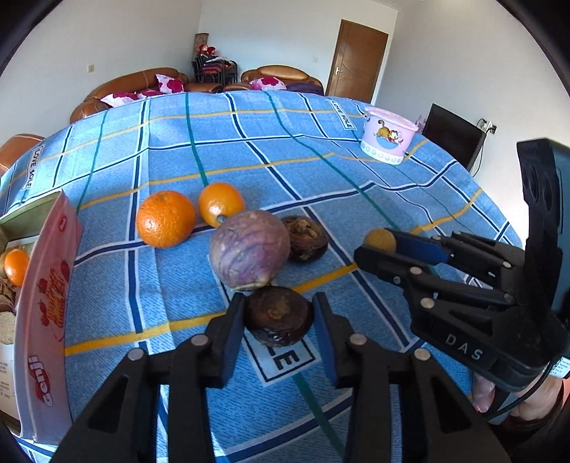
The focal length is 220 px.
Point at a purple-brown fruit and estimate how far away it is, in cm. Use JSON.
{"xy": [250, 246], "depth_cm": 11.0}
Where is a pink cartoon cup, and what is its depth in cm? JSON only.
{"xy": [387, 139], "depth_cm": 30.2}
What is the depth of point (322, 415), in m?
0.089
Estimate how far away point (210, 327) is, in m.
0.087
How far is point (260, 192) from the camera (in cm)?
21.1
